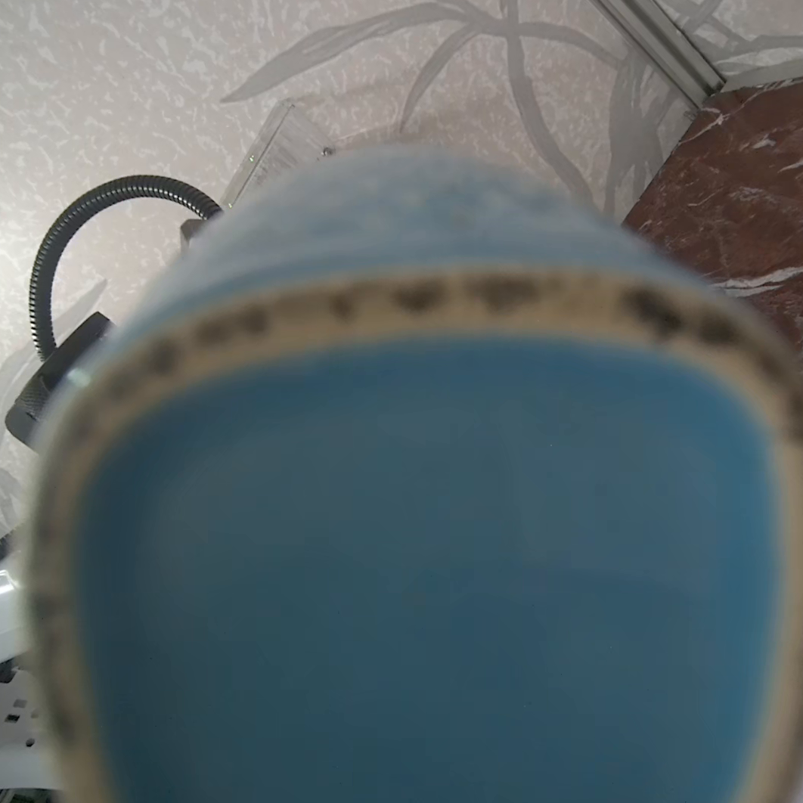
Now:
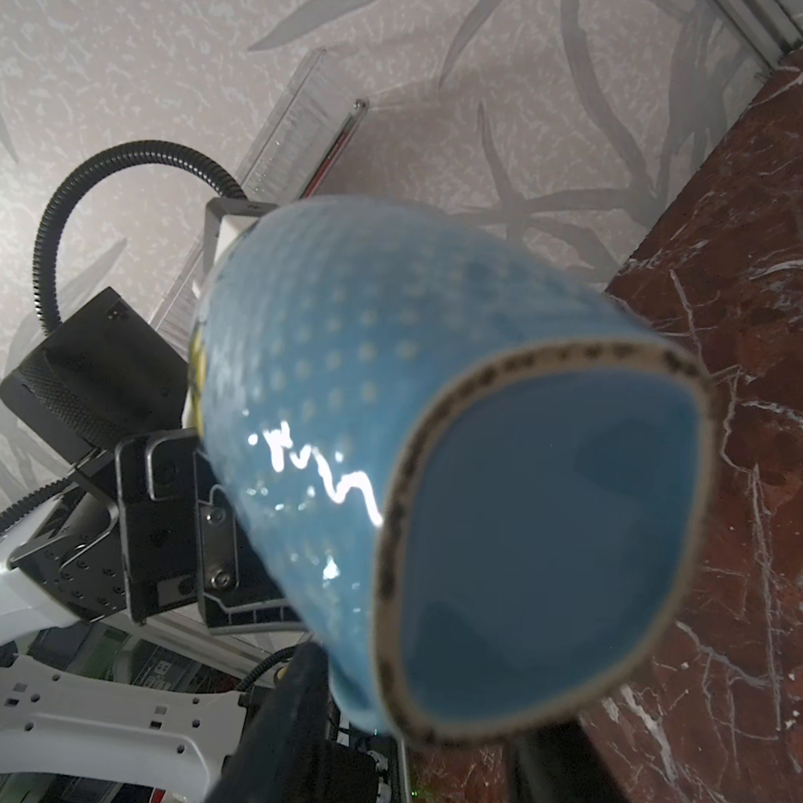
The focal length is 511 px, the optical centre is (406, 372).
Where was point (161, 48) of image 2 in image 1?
[137, 101]
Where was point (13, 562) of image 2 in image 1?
moved
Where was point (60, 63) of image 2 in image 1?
[40, 118]
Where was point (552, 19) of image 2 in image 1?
[500, 68]
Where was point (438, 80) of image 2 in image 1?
[399, 125]
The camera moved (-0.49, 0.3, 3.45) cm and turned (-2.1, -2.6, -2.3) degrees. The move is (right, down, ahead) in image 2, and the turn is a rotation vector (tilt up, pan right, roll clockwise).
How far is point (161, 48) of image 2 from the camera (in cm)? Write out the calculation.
Match in image 1: (137, 101)
Lens distortion: small, but non-square pixels can throw off triangulation
Estimated depth ≈ 51.6 cm
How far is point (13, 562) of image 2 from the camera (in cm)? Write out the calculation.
Match in image 1: it moved, so can't triangulate
Estimated depth ≈ 27.3 cm
